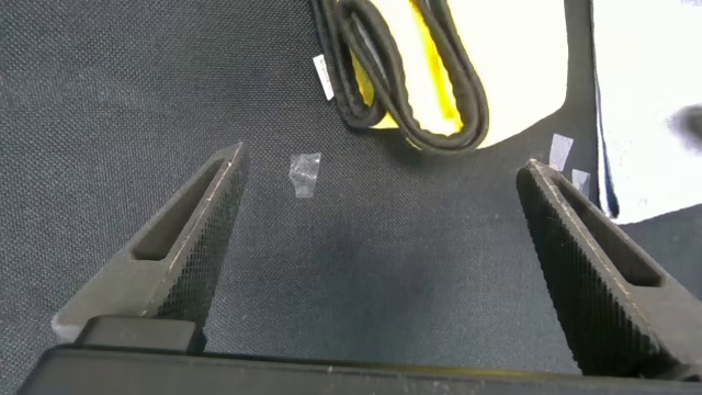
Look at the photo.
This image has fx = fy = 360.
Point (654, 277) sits 3 in from the camera.
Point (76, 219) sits 7 in from the camera.
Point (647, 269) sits 3 in from the camera.
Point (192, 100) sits 7 in from the camera.
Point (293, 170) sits 8 in from the camera.
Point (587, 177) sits 12 in from the camera.
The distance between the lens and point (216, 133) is 8 in.
